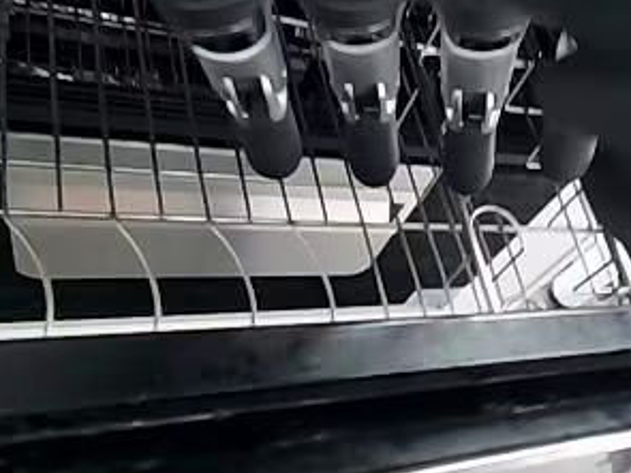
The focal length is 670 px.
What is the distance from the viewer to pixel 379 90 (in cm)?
16.3

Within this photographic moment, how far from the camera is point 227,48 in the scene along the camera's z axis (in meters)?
0.143

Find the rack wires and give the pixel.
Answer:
[54, 208]

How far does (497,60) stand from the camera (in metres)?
0.148

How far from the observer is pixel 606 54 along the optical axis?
0.056 m

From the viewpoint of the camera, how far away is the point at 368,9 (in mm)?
127

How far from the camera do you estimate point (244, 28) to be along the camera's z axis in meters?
0.136

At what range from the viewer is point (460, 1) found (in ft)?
0.293

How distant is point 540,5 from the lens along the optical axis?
2.44 inches
